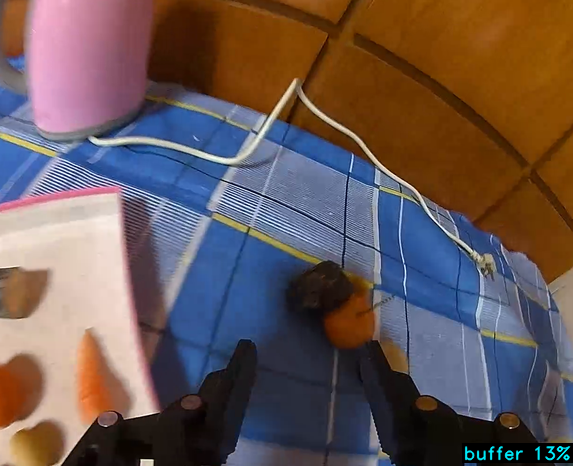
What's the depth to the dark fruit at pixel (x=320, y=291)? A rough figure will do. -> The depth is 202 millimetres.
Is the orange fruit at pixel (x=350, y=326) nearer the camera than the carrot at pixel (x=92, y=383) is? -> No
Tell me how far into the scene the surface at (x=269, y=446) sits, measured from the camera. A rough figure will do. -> Roughly 146 millimetres from the viewpoint.
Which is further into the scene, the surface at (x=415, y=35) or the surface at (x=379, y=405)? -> The surface at (x=415, y=35) is further away.
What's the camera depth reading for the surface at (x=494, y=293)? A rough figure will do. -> The depth is 315 millimetres.
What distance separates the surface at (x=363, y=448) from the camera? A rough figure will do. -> Maybe 162 millimetres.
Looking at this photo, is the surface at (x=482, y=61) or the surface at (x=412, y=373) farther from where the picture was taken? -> Probably the surface at (x=482, y=61).
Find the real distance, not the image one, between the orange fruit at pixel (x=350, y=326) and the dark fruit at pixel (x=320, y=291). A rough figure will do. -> 34 millimetres
